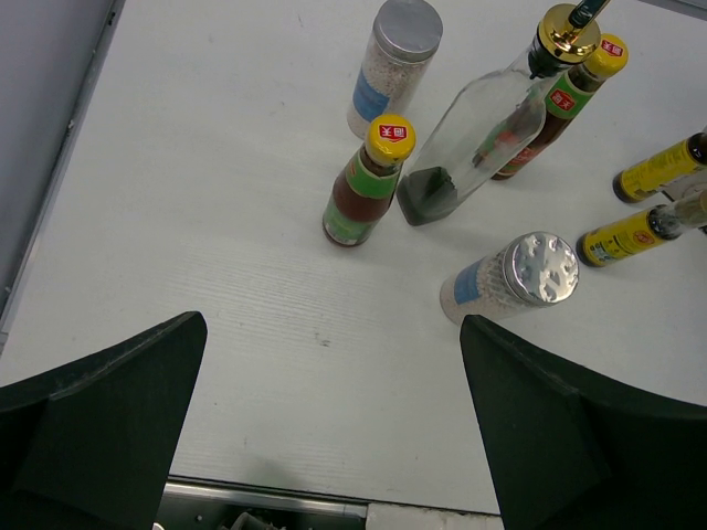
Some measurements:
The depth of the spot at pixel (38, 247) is 40.7 centimeters.
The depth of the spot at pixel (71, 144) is 44.1 centimeters.
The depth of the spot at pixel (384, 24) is 34.5 centimeters.
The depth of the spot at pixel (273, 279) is 43.4 centimeters.
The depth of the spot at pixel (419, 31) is 35.0 centimeters.
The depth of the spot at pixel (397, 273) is 45.6 centimeters.
